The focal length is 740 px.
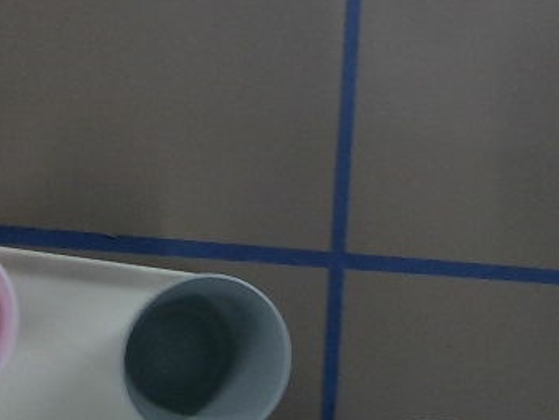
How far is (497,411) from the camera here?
0.46 metres

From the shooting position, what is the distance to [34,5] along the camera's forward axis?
1.349 ft

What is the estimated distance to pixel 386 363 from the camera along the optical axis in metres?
0.44

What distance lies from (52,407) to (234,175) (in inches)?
6.30

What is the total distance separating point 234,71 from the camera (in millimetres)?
441

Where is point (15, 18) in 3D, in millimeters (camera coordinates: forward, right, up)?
(407, -142, 103)

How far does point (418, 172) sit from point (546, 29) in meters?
0.14

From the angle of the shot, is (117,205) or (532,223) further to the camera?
(532,223)

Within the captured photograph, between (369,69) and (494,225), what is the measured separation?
0.13 metres

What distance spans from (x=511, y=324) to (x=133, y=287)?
24.1cm

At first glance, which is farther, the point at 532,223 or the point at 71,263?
the point at 532,223

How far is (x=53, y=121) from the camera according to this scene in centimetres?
40.5

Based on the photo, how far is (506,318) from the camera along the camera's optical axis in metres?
0.47

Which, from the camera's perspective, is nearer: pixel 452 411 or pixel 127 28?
pixel 127 28

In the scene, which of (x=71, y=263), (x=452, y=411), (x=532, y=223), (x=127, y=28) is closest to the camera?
(x=71, y=263)

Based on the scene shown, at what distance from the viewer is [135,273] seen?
0.40 metres

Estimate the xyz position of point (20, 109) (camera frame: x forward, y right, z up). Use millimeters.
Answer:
(401, -138, 53)

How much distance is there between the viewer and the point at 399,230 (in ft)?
1.51

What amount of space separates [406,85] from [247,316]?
0.20m

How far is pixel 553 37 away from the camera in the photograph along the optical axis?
51.4 centimetres

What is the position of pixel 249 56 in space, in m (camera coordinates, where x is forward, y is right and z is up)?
(0.445, -0.018, 0.090)

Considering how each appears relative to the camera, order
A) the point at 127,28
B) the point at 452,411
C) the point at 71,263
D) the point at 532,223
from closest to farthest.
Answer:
the point at 71,263
the point at 127,28
the point at 452,411
the point at 532,223

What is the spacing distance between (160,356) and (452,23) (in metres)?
0.28
